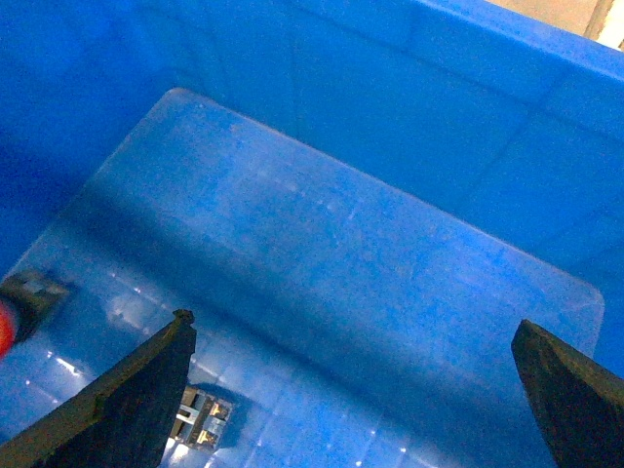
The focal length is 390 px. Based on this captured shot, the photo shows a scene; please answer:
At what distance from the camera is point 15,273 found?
28.7cm

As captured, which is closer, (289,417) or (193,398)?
(193,398)

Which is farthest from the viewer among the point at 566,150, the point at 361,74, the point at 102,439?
the point at 361,74

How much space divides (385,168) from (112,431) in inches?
10.16

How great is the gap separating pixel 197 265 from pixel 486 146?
213 millimetres

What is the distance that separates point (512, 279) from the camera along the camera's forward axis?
0.949ft

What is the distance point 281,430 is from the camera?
0.836 feet

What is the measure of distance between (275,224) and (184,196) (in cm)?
7.8

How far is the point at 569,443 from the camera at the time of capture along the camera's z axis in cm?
8.2

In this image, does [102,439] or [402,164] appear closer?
[102,439]

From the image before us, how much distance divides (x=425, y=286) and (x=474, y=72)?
0.15 meters

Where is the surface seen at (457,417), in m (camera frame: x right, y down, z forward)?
(0.092, 0.116, 0.260)

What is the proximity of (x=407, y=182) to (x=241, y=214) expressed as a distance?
0.13m

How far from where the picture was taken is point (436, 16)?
0.567 ft

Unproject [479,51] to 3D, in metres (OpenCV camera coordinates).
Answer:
(0.072, -0.087, 0.176)

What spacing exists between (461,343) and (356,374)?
0.08 meters

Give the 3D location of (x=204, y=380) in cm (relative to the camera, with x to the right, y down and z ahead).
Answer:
(-7.8, 9.3, 26.5)

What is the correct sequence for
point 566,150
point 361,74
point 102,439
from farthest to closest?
point 361,74
point 566,150
point 102,439

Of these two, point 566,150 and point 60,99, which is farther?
point 60,99

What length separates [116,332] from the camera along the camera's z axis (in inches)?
10.83

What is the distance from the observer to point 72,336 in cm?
27.3

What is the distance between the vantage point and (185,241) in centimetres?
30.1

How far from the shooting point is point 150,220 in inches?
12.05
